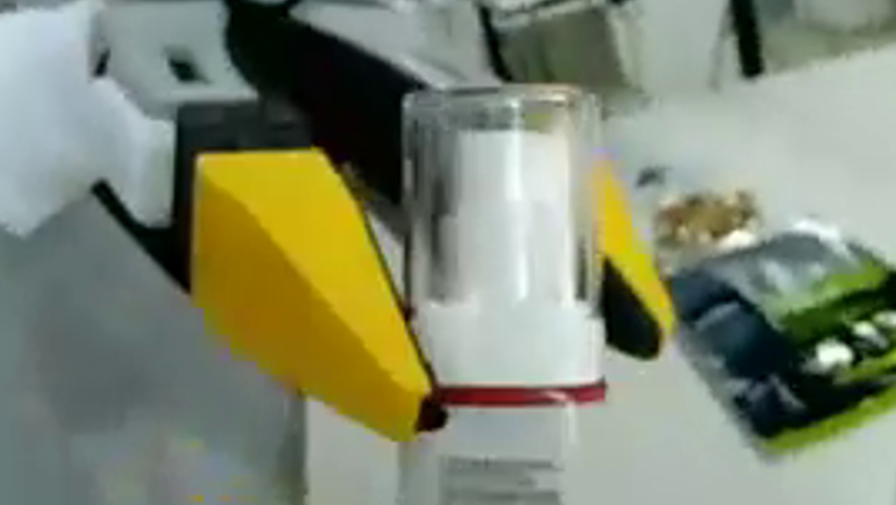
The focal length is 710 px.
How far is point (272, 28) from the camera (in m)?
0.166
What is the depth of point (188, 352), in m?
0.311
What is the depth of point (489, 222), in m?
0.089
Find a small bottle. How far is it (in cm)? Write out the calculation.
Pixel: (506, 262)
Edge pixels: (406, 464), (570, 464)
Apparent span = 570 - 406 = 164 px
Real span ≈ 2.2 cm
Distance = focal length · real span / apparent span = 710 · 2.2 / 164 = 9.5 cm
